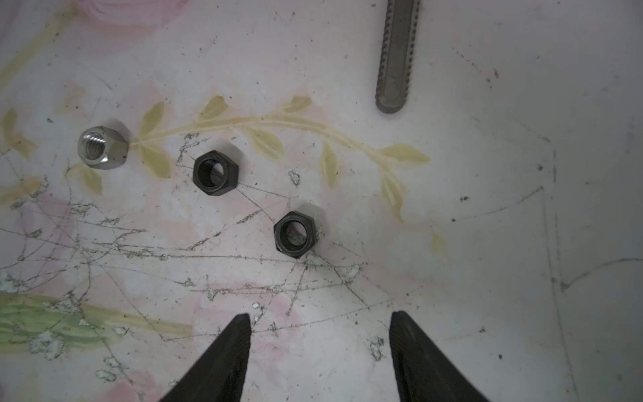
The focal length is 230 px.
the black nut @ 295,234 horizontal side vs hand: Left.
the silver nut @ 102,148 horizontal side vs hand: Left.
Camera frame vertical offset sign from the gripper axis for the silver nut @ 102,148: Up.
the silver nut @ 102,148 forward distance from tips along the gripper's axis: 3.5 in.
